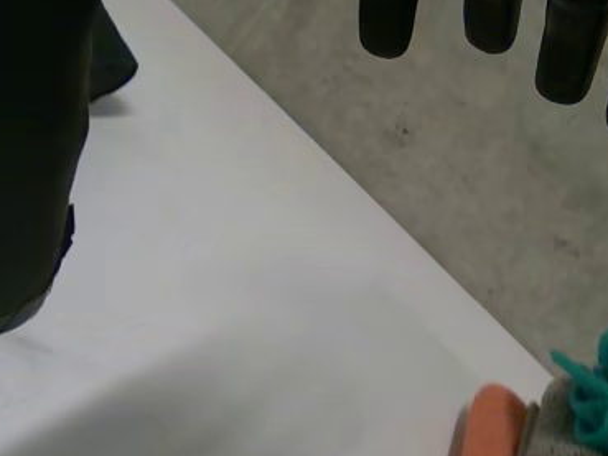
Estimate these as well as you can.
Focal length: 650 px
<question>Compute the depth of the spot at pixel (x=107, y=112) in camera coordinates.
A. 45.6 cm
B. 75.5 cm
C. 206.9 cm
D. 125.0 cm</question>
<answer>A</answer>
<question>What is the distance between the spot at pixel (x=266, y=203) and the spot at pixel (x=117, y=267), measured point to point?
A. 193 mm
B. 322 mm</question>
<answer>A</answer>
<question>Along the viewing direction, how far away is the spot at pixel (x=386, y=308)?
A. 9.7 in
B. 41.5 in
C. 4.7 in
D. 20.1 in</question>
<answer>D</answer>
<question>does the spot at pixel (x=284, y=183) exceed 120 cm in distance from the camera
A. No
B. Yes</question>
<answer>A</answer>
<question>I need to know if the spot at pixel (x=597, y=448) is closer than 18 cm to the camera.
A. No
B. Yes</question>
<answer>A</answer>
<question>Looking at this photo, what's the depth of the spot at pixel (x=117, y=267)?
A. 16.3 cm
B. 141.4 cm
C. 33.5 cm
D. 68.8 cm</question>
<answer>C</answer>
